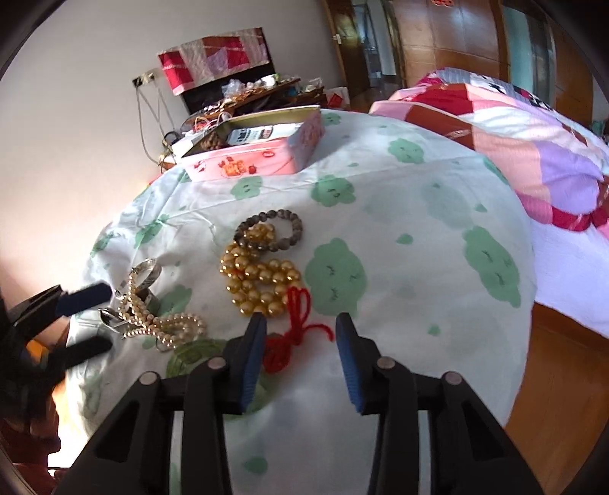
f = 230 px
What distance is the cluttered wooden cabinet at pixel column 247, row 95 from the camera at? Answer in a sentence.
From the lens, the cluttered wooden cabinet at pixel column 247, row 95 is about 46 inches away.
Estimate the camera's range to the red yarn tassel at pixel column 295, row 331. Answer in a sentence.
The camera is separated from the red yarn tassel at pixel column 295, row 331 by 5 inches.
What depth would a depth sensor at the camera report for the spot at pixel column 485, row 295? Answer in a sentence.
From where the picture was taken, the spot at pixel column 485, row 295 is about 4 inches away.
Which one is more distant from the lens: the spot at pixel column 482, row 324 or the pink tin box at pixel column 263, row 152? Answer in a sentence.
Comparing how far the spot at pixel column 482, row 324 and the pink tin box at pixel column 263, row 152 are from the camera, the farther is the pink tin box at pixel column 263, row 152.
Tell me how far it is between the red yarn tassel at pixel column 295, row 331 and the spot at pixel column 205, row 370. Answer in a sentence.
Measured in 3D, the distance from the red yarn tassel at pixel column 295, row 331 to the spot at pixel column 205, row 370 is 3 inches.
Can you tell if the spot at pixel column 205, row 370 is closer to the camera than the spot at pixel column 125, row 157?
Yes.
